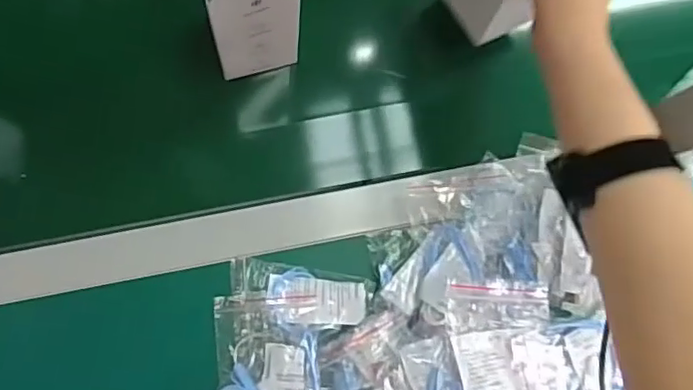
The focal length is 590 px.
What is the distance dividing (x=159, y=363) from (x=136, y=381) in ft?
0.08

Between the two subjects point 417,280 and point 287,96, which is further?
point 287,96

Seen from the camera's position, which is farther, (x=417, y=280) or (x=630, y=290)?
(x=417, y=280)

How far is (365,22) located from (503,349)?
1.790 ft

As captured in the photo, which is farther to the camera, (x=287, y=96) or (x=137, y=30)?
(x=287, y=96)

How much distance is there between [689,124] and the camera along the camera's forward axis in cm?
39.8

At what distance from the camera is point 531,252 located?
1.696ft

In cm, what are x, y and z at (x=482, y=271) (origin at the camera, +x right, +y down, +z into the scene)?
(10.4, 5.8, 50.7)

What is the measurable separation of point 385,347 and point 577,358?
0.479ft

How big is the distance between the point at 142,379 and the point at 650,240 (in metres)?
0.42

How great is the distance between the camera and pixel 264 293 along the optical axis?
0.50 metres

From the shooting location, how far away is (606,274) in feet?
1.20

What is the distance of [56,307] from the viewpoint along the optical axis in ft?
1.65

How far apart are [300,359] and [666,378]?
251mm

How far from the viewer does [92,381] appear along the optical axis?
0.51m

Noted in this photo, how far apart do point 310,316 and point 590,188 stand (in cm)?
23.6

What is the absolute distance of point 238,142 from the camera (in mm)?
874

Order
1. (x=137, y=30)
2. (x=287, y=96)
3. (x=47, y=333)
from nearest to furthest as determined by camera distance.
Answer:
1. (x=47, y=333)
2. (x=137, y=30)
3. (x=287, y=96)

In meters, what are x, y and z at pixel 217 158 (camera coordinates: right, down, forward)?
(-0.201, -0.057, 0.874)

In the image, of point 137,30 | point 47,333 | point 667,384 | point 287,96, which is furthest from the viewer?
point 287,96

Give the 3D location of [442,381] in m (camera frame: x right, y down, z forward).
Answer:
(0.065, 0.133, 0.464)

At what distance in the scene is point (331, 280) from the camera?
0.50m

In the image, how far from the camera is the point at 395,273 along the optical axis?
51.5cm
